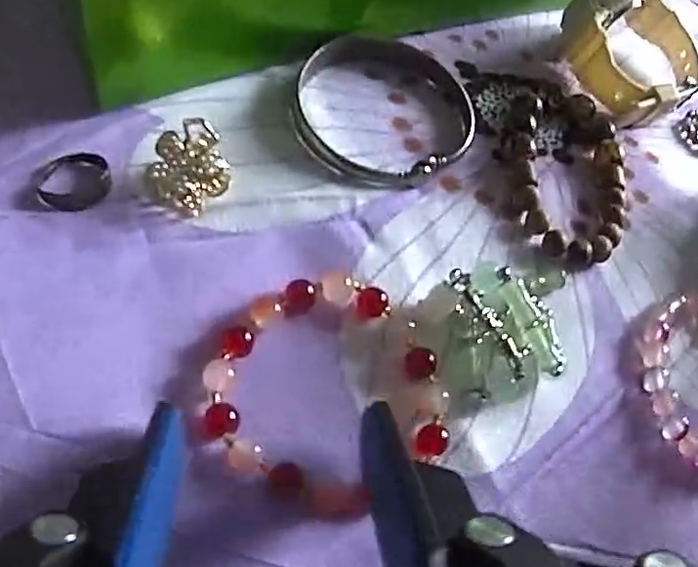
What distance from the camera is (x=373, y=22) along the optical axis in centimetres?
19.6

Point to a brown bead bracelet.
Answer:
(567, 193)

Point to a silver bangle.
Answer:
[384,110]

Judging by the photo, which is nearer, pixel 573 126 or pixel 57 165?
pixel 57 165

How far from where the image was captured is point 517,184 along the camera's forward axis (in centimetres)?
17.9

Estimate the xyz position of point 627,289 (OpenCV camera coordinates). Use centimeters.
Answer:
(8.7, 0.2, 17.2)

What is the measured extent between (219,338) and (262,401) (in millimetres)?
19

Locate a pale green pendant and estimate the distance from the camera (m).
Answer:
(504,335), 0.146 m

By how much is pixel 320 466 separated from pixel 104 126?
117 millimetres

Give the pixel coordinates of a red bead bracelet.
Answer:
(318, 393)

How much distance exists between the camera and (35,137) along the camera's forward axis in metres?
0.159

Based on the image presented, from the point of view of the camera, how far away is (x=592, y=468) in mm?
141

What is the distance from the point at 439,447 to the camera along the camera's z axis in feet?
0.446

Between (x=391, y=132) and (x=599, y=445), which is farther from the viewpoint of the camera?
(x=391, y=132)

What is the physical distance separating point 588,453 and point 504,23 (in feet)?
0.573

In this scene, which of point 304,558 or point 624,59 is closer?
point 304,558

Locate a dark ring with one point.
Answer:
(71,181)

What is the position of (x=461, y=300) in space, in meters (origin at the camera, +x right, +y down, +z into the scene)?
(0.028, 0.004, 0.149)

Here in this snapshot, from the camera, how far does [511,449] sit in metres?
0.140

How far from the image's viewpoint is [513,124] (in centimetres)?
19.2

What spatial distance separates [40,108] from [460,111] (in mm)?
137

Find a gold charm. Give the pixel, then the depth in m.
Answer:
(186,166), 0.152 m

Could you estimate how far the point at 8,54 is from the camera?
0.174m
